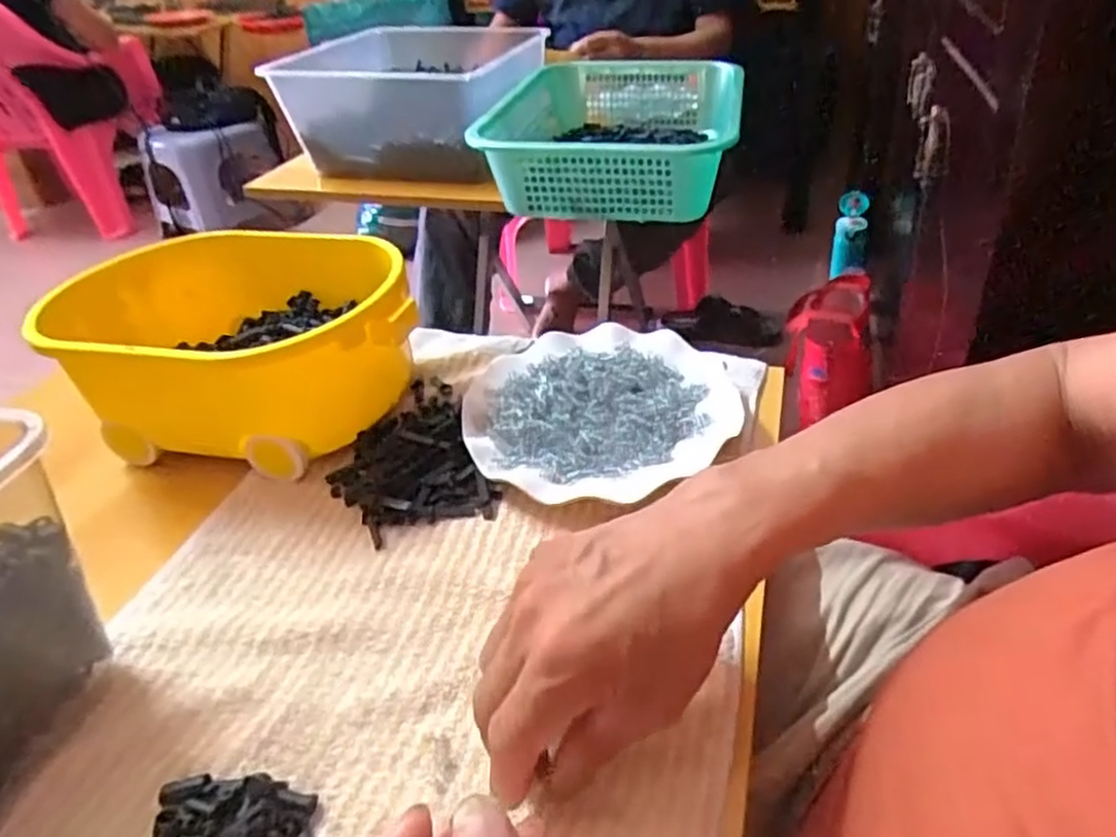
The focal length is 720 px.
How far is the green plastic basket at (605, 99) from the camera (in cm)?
92.9
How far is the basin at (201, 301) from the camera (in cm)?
51.0
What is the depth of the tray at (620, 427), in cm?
50.1
